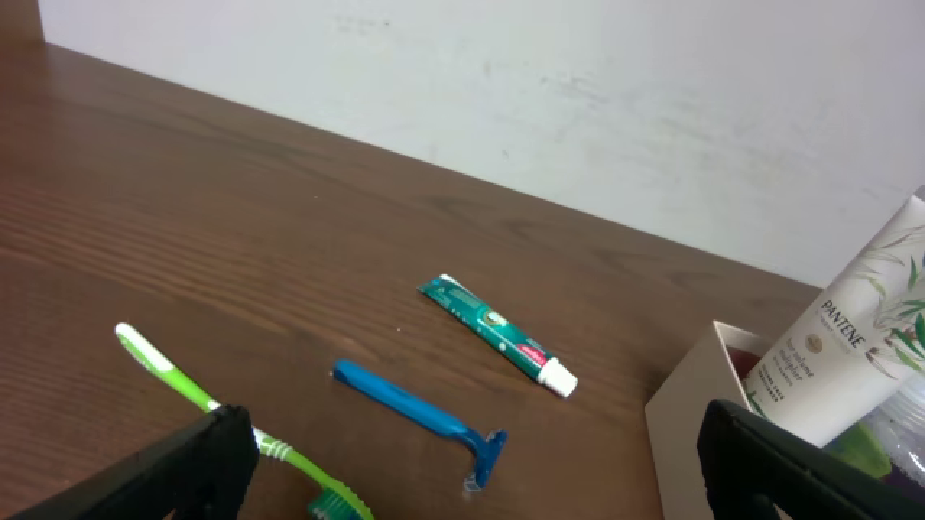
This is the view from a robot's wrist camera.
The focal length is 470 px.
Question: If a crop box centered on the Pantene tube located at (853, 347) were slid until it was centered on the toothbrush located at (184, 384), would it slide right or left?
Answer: left

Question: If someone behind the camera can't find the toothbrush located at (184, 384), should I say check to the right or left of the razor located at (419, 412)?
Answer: left

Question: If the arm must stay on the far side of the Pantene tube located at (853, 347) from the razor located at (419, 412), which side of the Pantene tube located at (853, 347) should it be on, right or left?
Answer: right

